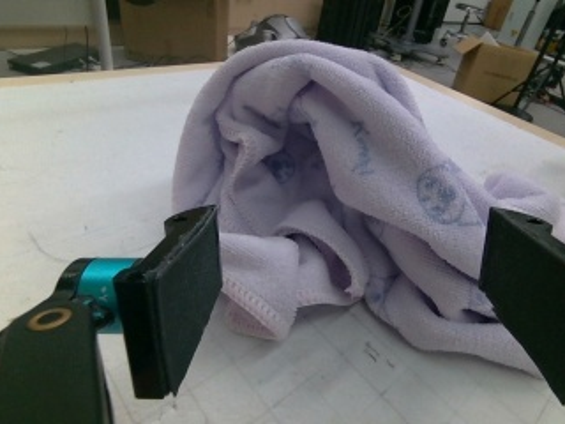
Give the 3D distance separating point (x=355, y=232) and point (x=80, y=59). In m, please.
2.18 metres
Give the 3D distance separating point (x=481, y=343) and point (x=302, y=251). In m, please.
0.09 metres
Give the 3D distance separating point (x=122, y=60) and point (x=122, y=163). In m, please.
2.16 metres
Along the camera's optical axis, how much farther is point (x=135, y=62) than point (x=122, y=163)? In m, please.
1.87 metres
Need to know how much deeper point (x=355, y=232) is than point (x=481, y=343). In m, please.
0.03 metres
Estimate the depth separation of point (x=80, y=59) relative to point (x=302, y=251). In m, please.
1.79 metres
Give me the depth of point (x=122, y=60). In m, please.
2.13 metres
